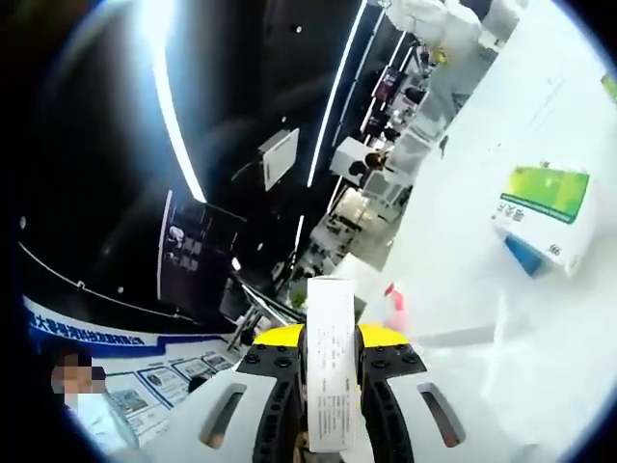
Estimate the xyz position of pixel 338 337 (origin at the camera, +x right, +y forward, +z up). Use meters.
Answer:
(0.005, 0.098, -0.053)

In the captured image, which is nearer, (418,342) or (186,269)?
(418,342)

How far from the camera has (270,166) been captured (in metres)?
3.18

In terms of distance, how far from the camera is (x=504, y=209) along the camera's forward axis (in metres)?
0.21

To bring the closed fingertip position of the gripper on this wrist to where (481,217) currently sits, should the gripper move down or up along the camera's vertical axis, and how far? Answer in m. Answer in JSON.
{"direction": "up", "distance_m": 0.084}

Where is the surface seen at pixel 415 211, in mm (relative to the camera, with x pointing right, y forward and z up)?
(307, 688, 85)

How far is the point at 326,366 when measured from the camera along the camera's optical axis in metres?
0.09

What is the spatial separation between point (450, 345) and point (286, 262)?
195.32 inches

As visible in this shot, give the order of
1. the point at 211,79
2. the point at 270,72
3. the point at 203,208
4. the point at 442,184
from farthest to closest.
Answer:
the point at 270,72 > the point at 211,79 > the point at 203,208 > the point at 442,184

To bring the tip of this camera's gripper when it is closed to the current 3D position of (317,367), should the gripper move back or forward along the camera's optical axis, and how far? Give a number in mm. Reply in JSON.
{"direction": "back", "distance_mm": 39}

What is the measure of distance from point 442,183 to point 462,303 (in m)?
0.43

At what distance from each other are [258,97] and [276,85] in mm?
342

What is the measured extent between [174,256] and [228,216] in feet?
1.09

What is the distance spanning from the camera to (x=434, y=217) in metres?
0.48

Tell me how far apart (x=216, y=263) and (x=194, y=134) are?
179.8 cm

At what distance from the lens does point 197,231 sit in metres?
0.67

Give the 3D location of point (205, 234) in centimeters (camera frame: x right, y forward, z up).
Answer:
(-47.6, 68.5, 0.2)

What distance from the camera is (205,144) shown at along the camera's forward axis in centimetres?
188.3

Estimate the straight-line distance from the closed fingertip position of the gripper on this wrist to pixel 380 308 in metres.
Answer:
0.41

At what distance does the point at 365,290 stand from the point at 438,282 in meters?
1.79

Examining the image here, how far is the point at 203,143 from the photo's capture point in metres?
1.85

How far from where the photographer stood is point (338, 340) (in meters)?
0.10

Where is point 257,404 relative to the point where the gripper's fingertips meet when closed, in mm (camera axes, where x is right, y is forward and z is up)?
(-33, -83, 3)

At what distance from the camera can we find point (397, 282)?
0.49 metres

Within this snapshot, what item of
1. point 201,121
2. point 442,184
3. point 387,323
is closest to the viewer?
point 387,323

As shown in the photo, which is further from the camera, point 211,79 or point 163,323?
point 163,323

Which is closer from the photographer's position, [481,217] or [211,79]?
[481,217]
